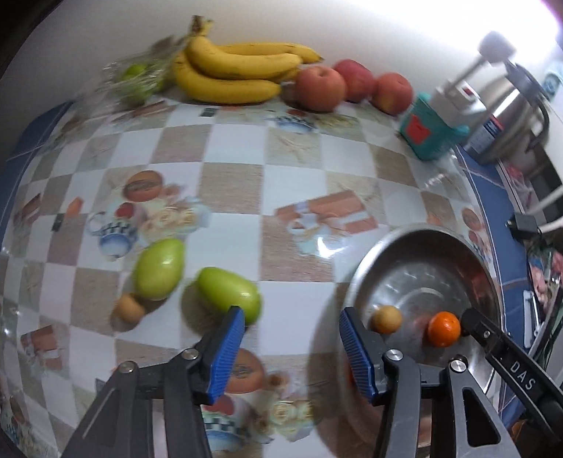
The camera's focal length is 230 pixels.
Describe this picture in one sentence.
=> Robot gripper fingers reach over a table with a checked tablecloth, where there are green fruits, a metal bowl, bananas and some reddish fruits.
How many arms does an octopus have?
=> An octopus has eight arms.
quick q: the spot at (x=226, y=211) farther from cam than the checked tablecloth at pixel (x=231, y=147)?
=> no
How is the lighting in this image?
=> The scene is well lit, with a bright glare near the top right corner.
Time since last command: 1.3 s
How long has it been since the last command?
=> It has been 1.3 seconds since the last command.
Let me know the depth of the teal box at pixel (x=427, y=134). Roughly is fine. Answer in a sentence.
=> From the viewpoint of this photo, the teal box at pixel (x=427, y=134) is 255 millimeters away.
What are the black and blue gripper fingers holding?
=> Nothing, they look empty.
